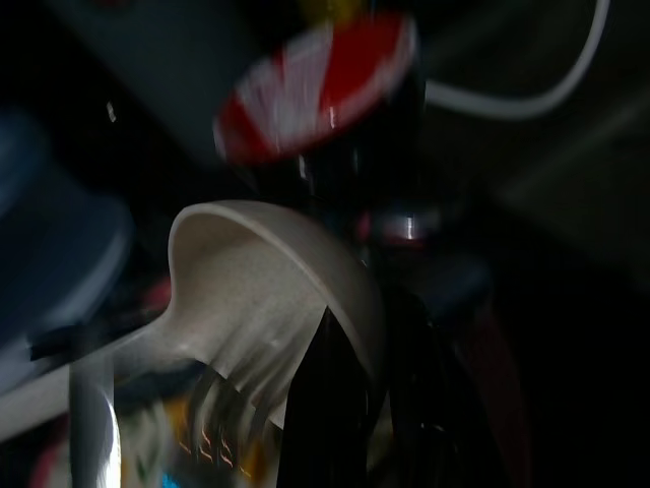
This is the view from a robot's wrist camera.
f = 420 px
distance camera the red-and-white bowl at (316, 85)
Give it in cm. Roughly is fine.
29 cm
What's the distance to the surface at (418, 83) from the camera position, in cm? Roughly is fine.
21 cm
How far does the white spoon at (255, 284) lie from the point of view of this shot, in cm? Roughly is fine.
13 cm
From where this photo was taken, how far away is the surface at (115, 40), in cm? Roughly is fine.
29 cm
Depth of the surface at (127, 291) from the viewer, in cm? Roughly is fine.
29 cm
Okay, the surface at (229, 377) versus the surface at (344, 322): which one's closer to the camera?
The surface at (344, 322)
